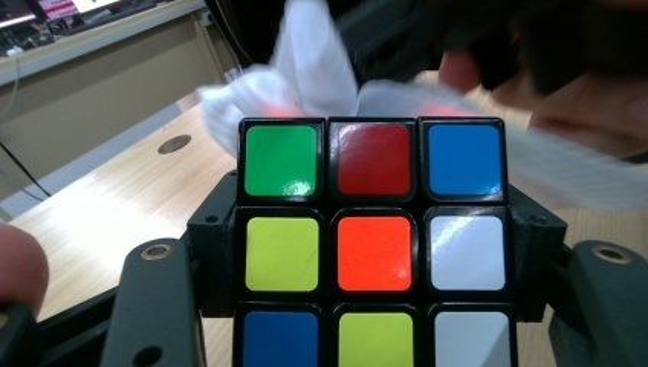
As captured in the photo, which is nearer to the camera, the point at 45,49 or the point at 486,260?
the point at 486,260

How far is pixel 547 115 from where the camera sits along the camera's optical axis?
5.21 inches

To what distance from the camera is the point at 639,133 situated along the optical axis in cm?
11.2

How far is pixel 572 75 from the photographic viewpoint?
104mm

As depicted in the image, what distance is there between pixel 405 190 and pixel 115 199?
1.331 feet

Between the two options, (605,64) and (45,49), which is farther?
(45,49)

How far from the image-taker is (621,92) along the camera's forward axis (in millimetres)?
110

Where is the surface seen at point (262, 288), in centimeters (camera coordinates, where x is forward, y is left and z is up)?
(7.5, 1.4, -2.4)

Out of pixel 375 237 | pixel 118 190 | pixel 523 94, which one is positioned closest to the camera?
pixel 375 237

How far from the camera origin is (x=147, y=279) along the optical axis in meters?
0.064

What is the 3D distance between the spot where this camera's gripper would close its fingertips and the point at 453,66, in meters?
0.065

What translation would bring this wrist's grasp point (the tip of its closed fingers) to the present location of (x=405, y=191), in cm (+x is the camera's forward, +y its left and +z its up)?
(-3.5, -0.9, 0.0)

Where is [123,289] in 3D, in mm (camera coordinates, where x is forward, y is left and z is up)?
(60, 37, -19)

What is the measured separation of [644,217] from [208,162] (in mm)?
396

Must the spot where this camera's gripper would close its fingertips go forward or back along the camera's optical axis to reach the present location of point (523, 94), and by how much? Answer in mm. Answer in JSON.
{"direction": "forward", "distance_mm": 19}

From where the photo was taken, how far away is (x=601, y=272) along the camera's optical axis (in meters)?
0.062

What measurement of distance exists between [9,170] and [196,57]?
94.8 centimetres

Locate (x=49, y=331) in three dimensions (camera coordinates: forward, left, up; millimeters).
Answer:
(61, 51, -27)

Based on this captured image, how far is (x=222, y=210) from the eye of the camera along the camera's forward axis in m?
0.080

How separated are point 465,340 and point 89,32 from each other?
1.714 meters

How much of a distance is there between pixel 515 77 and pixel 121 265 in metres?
0.322

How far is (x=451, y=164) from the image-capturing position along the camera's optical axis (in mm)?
76

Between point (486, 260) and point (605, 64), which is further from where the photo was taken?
point (605, 64)

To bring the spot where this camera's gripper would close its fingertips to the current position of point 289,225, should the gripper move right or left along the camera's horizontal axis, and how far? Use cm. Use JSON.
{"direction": "left", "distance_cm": 1.8}

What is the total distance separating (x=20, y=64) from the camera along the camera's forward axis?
1.176 meters

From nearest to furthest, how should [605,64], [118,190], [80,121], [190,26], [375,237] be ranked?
[375,237] → [605,64] → [118,190] → [80,121] → [190,26]

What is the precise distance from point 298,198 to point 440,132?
3.6cm
